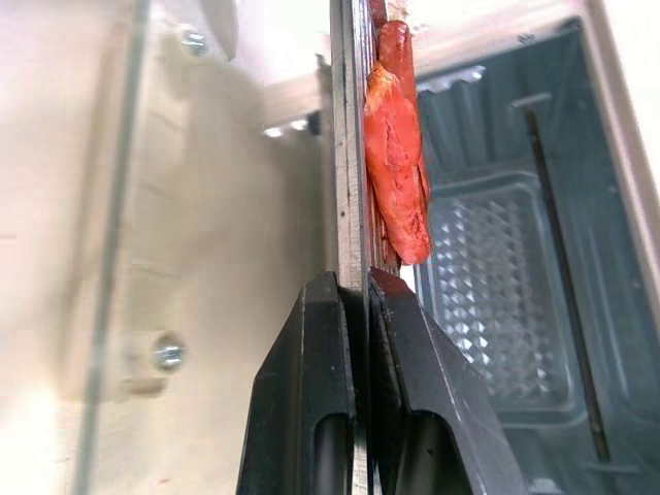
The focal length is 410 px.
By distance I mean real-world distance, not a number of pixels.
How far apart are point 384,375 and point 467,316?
343 mm

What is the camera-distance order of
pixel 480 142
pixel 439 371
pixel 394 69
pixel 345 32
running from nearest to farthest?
1. pixel 439 371
2. pixel 345 32
3. pixel 394 69
4. pixel 480 142

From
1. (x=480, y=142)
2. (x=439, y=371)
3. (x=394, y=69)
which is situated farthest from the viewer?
(x=480, y=142)

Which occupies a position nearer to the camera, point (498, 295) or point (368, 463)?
point (368, 463)

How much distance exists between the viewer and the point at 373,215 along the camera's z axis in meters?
0.110

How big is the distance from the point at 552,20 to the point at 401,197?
0.602 ft

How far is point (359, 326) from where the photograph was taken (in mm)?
78

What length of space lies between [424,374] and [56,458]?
0.133 meters

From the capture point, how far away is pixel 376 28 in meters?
0.161

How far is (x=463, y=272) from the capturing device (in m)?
0.390

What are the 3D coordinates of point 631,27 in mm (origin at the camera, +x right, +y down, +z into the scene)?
(150, -108, 197)

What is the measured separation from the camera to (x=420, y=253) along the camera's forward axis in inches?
5.94

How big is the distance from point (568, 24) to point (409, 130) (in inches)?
6.83

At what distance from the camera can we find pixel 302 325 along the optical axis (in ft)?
0.230

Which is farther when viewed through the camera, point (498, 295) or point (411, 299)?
point (498, 295)

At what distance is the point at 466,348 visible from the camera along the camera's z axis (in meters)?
0.376

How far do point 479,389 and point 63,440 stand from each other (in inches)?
5.45

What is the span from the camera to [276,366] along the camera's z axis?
66 mm

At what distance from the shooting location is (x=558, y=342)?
343 mm

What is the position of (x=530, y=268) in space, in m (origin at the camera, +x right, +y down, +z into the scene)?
(0.188, 0.020, 0.369)

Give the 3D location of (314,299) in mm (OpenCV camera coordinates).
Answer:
(-2, 10, 76)
